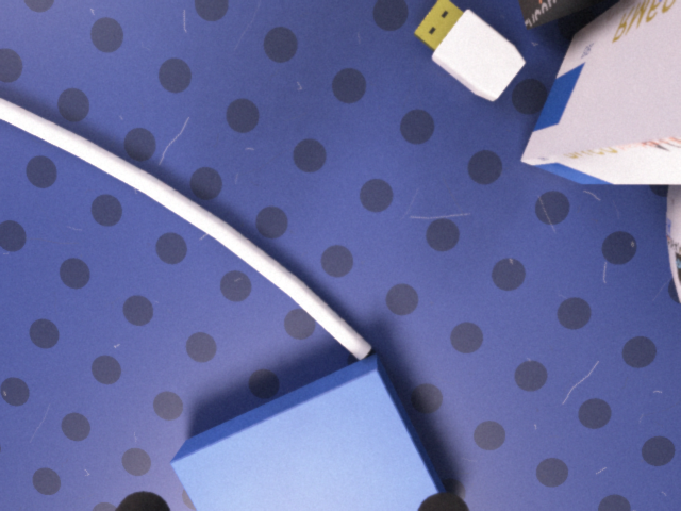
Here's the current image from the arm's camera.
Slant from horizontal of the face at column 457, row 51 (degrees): 0
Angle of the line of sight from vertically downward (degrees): 9
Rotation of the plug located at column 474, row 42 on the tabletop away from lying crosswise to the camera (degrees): 38
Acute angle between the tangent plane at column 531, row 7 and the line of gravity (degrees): 0
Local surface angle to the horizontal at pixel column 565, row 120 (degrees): 90
